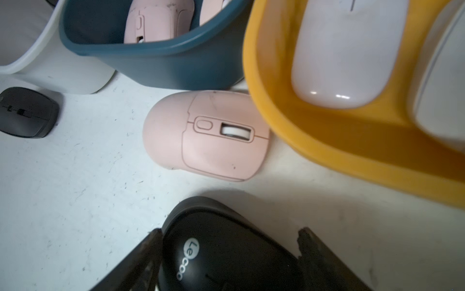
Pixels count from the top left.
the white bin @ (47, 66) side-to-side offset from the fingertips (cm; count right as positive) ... -16.5
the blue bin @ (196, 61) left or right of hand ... left
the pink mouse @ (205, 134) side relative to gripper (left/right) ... left
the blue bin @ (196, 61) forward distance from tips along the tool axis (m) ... 0.046
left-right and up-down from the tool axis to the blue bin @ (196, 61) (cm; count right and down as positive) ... [-2.2, -8.5]
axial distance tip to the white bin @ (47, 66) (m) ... 0.094
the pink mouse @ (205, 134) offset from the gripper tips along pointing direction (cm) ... 2.9
